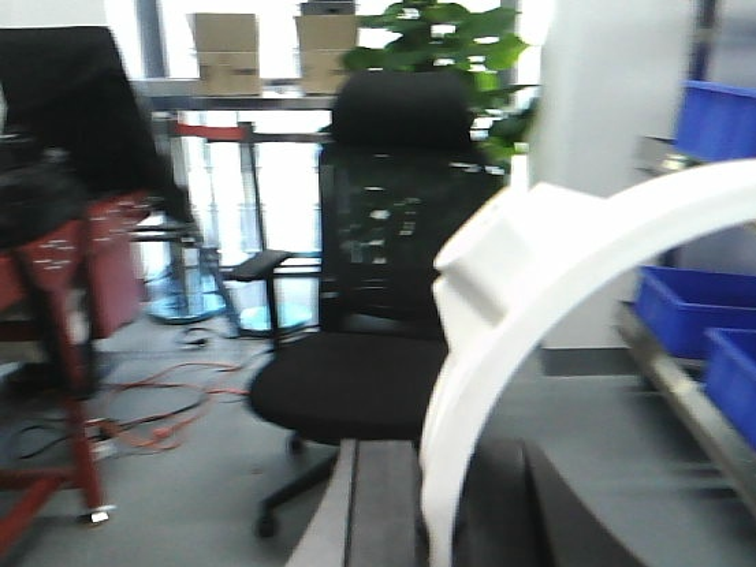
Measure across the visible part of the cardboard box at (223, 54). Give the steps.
True span ≈ 23.0 cm
Opposite edges: (196, 56), (258, 52)
Apparent span = √((258 − 196)² + (56 − 52)²) = 62 px
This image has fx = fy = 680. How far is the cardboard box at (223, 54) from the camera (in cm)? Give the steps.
Distance from the camera = focal length × true span ÷ apparent span = 680 × 23.0 ÷ 62 = 252.3 cm
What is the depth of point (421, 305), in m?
1.85
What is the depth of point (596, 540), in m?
0.08
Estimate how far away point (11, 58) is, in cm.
176.4
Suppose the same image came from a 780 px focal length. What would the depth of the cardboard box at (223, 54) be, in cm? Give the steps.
Distance from the camera = focal length × true span ÷ apparent span = 780 × 23.0 ÷ 62 = 289.4 cm
